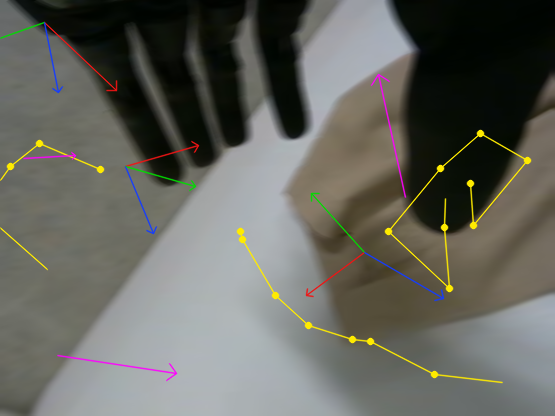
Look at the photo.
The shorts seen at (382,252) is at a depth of 26 cm.
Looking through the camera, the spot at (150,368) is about 37 cm away.
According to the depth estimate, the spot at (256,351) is 28 cm from the camera.
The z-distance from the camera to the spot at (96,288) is 61 cm.
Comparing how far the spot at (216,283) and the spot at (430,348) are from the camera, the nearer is the spot at (430,348).
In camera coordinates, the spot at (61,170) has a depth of 56 cm.
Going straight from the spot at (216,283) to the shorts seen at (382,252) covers 20 cm.
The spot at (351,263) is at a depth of 27 cm.
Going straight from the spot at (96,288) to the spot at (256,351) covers 45 cm.
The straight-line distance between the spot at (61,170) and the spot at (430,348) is 59 cm.
